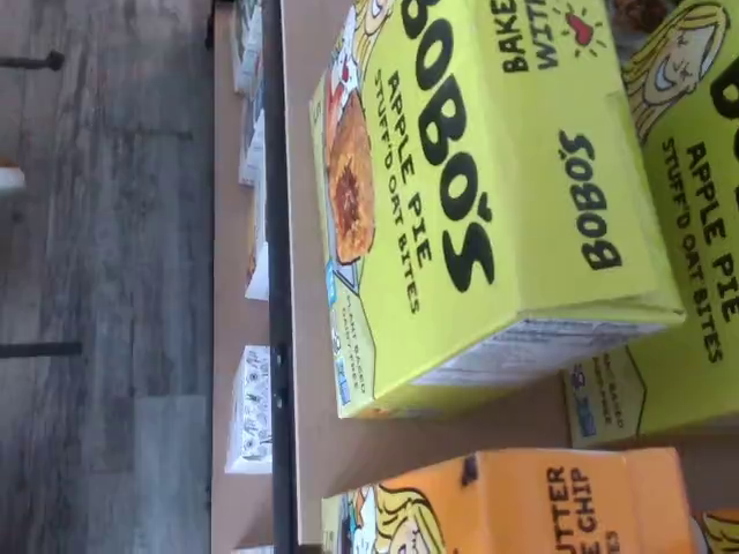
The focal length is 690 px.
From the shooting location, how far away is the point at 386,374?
238 mm

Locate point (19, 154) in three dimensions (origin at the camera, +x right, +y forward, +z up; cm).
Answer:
(-53.7, 104.4, 20.2)

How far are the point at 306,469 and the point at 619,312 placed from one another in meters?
0.158

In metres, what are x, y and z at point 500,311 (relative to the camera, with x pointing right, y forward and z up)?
(0.029, 0.168, -0.005)

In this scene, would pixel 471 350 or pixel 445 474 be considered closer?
pixel 445 474

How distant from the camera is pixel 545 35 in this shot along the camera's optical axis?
0.187m

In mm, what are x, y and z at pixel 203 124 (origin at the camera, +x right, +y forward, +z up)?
(-287, 1144, 271)

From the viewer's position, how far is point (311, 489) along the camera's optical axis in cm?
28.0

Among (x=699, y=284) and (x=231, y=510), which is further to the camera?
(x=231, y=510)

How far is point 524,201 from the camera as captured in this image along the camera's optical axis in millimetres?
168

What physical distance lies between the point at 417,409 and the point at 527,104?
14.0 centimetres

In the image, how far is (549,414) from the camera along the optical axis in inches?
12.65

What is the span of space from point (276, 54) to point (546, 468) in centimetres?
29.7

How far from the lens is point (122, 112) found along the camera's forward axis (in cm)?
111.3

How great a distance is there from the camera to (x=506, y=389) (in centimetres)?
24.8

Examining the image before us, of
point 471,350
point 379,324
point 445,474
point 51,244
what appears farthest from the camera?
point 51,244

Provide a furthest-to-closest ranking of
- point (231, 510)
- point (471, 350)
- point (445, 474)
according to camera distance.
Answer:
point (231, 510)
point (471, 350)
point (445, 474)

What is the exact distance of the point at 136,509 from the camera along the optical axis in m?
0.912

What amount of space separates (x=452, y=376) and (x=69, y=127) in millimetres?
1033

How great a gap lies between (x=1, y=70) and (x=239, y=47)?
387 millimetres

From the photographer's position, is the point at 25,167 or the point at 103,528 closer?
the point at 103,528

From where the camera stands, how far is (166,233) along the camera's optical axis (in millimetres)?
1060

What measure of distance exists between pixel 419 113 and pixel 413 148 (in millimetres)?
10
